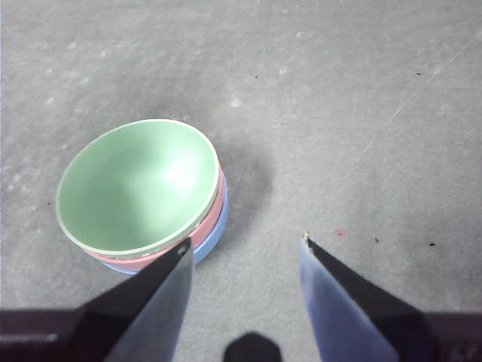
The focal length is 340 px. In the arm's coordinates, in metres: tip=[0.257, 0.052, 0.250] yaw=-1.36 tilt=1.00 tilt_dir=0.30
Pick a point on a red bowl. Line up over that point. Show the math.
Red bowl: pixel (213, 217)
Going straight down, the gripper lands at: (280, 361)
Gap right in the picture ≈ -0.049 m
Gap up in the picture ≈ 0.104 m
Picture right, in the arm's axes = (cos(yaw), sin(yaw)) = (cos(-1.36), sin(-1.36)) = (0.209, -0.978)
Picture up, in the arm's axes = (-sin(yaw), cos(yaw)) = (0.978, 0.209)
Move = gap right × picture right + gap up × picture up = -0.049 × (0.209, -0.978) + 0.104 × (0.978, 0.209) = (0.091, 0.070) m
New position = tip + move = (0.257, 0.052) + (0.091, 0.070) = (0.348, 0.122) m
Distance to move = √(0.091² + 0.070²) = 0.115 m
Lined up before the move (within 0.02 m)? 0.115 ≥ 0.02, so no
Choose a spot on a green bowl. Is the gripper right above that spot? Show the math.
Green bowl: pixel (139, 185)
Going straight down, the gripper lands at: (280, 361)
Gap right in the picture ≈ -0.148 m
Gap up in the picture ≈ 0.176 m
Picture right, in the arm's axes = (cos(yaw), sin(yaw)) = (cos(-1.36), sin(-1.36)) = (0.209, -0.978)
Picture up, in the arm's axes = (-sin(yaw), cos(yaw)) = (0.978, 0.209)
Move = gap right × picture right + gap up × picture up = -0.148 × (0.209, -0.978) + 0.176 × (0.978, 0.209) = (0.141, 0.182) m
New position = tip + move = (0.257, 0.052) + (0.141, 0.182) = (0.398, 0.234) m
Distance to move = √(0.141² + 0.182²) = 0.230 m
Lined up (within 0.02 m)? 0.230 ≥ 0.02, so no
